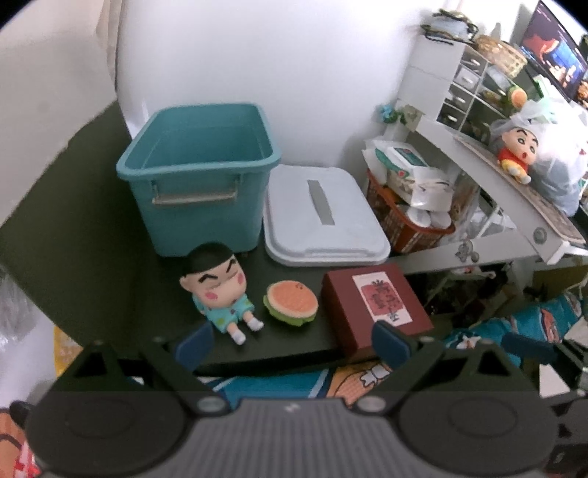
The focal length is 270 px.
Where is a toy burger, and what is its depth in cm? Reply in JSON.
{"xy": [290, 303], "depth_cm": 30.9}
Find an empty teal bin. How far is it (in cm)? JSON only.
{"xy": [198, 172], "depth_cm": 26.2}
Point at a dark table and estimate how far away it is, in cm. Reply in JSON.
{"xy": [92, 228], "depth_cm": 27.6}
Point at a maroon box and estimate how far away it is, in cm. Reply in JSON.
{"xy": [375, 305], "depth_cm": 30.5}
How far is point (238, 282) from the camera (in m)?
0.281
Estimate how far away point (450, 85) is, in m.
0.367
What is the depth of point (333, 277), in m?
0.328
